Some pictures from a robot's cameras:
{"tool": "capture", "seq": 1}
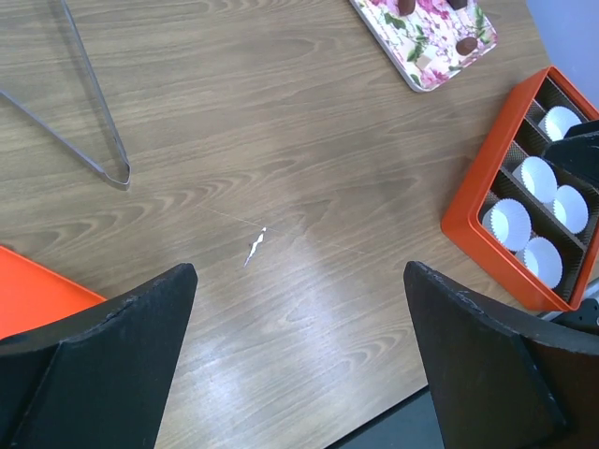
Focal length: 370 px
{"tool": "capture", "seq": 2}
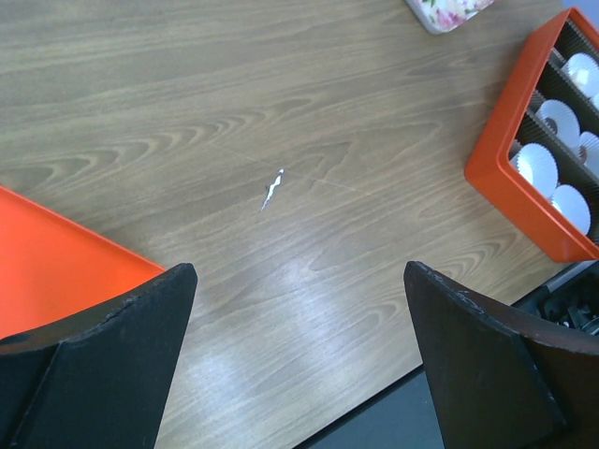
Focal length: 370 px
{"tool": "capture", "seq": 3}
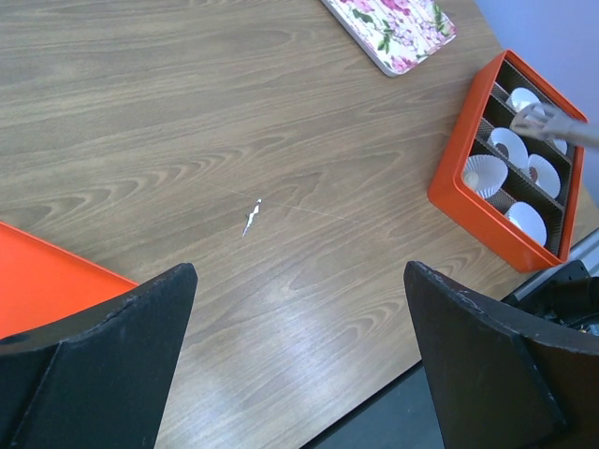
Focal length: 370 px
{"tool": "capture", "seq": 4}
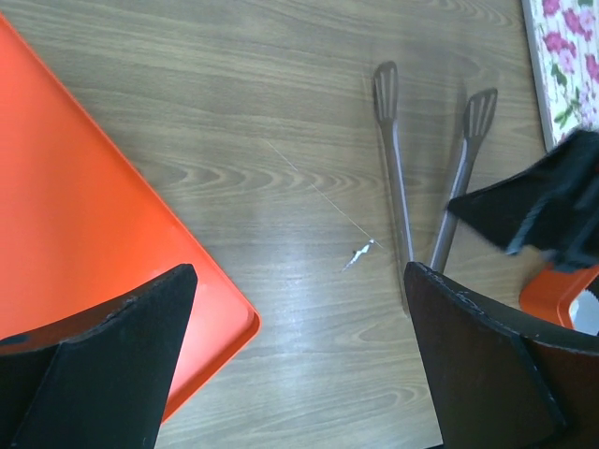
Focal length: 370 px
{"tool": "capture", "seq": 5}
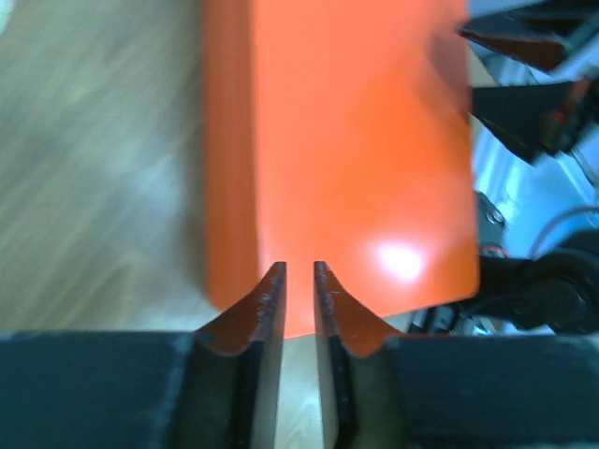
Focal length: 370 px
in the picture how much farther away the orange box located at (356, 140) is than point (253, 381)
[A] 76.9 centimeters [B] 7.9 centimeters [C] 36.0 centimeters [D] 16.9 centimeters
D
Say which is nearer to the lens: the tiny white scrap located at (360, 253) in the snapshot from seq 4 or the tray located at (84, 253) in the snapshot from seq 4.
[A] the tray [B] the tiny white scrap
A
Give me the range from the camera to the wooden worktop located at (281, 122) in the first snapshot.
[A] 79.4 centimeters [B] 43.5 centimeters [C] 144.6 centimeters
B
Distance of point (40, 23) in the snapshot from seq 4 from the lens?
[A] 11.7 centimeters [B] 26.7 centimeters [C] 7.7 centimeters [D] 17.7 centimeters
B
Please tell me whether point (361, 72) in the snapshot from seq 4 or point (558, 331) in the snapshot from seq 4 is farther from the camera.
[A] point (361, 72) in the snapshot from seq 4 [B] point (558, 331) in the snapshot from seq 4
A
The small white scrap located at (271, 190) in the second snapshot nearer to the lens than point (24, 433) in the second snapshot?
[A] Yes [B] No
B
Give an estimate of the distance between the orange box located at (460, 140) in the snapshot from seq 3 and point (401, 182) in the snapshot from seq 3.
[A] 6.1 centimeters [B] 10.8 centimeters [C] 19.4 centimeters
B
